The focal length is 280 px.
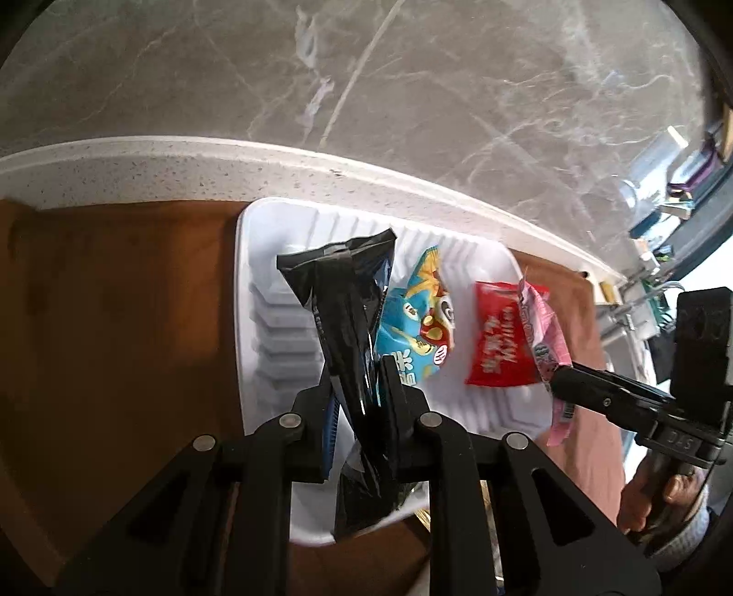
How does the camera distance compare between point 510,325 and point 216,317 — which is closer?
point 216,317

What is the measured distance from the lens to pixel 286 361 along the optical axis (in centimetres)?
15.6

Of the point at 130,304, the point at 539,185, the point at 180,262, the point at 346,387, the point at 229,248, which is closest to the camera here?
the point at 346,387

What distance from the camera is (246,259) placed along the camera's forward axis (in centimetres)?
14.4

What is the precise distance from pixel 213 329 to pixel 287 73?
14.5cm

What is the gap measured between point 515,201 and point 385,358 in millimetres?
238

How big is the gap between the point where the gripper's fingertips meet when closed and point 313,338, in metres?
0.05

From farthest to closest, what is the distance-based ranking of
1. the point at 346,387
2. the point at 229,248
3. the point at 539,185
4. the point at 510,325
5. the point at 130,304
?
the point at 539,185, the point at 510,325, the point at 229,248, the point at 130,304, the point at 346,387

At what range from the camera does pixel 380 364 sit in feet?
0.35

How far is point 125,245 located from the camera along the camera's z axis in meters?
0.13

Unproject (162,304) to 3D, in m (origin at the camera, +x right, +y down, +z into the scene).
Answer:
(-0.111, 0.005, 0.135)

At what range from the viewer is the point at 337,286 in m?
0.10

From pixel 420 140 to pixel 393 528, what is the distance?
25.3 centimetres

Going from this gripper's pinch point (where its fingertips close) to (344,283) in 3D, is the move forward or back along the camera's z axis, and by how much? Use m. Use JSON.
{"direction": "back", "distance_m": 0.031}

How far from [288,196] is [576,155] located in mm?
263

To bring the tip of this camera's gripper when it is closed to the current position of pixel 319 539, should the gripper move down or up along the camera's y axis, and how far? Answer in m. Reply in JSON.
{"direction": "down", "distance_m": 0.075}

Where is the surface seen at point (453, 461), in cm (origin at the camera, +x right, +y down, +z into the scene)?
(2.4, 4.1, 6.0)

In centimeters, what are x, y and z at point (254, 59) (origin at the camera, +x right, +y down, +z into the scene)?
(-5.1, -11.6, 9.8)

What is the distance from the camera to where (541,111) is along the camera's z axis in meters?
0.15

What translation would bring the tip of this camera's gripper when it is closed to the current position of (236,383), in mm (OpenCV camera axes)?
(-65, 13, 8)

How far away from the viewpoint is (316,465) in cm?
6.4

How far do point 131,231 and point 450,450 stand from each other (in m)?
0.20

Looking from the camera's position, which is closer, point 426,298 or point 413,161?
point 426,298

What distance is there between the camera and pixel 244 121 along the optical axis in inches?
5.15

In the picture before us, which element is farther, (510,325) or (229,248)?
(510,325)

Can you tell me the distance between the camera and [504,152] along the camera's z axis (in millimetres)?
187

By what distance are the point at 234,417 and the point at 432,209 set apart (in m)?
0.20
